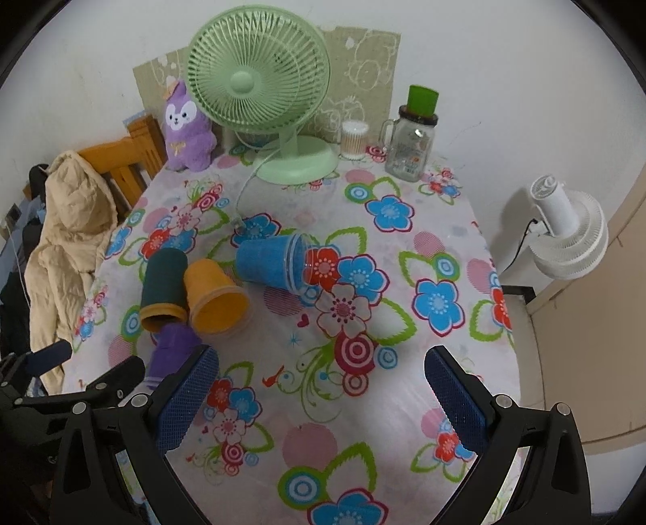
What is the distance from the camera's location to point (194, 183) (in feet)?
1.49

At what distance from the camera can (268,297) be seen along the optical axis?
0.32 m

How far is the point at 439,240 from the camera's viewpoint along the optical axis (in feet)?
1.20

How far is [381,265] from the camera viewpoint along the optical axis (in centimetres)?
34.1

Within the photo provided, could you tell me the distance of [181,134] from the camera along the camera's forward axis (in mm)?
399

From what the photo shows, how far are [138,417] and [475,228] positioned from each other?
493 millimetres

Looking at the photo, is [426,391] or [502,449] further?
[426,391]

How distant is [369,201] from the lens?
1.349 feet

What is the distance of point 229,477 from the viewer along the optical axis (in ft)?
0.64

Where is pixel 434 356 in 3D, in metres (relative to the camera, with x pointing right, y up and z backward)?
(0.051, -0.036, -0.100)

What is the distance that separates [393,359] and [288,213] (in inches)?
10.75

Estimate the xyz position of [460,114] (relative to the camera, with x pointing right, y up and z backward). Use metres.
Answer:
(0.319, 0.371, -0.417)

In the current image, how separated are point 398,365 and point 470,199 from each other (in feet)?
1.97

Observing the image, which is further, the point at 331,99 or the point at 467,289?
the point at 331,99

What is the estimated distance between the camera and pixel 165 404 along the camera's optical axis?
64mm

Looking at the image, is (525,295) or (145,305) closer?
(145,305)

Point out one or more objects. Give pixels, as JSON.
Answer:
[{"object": "counter", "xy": [424, 388]}]

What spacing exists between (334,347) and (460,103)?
56.8cm
